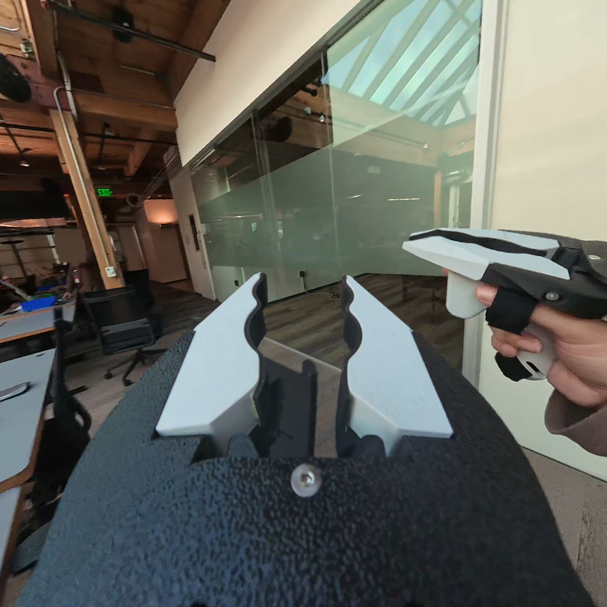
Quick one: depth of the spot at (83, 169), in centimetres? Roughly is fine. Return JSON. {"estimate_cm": 302}
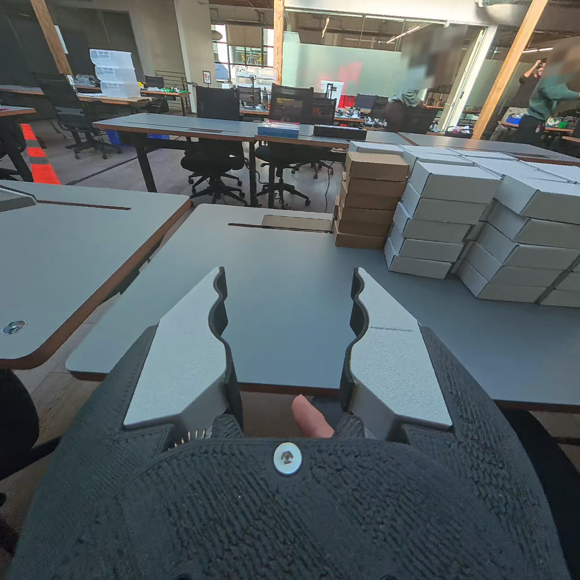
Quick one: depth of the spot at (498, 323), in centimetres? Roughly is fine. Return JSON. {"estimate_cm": 57}
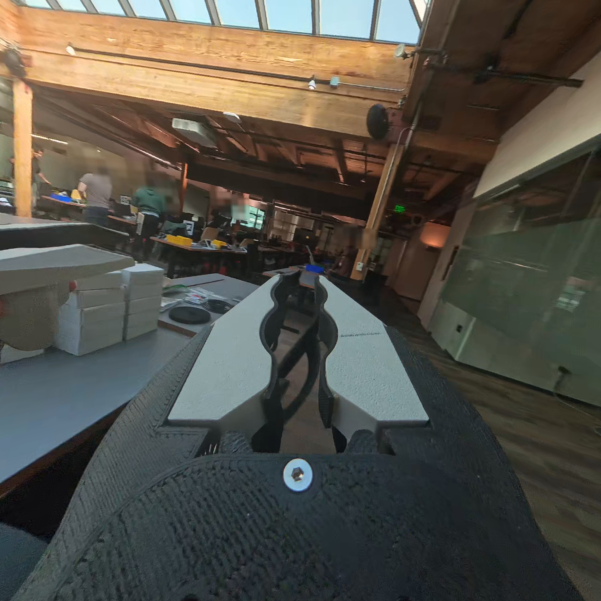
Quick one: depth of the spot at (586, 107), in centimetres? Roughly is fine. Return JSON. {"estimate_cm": 191}
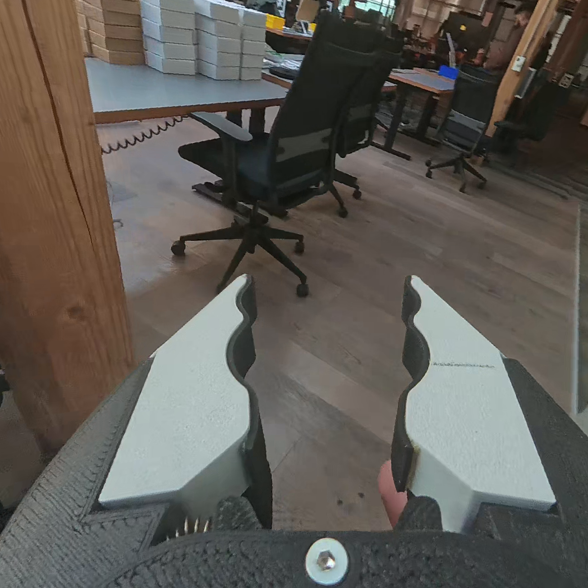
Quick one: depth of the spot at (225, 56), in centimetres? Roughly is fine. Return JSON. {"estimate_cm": 171}
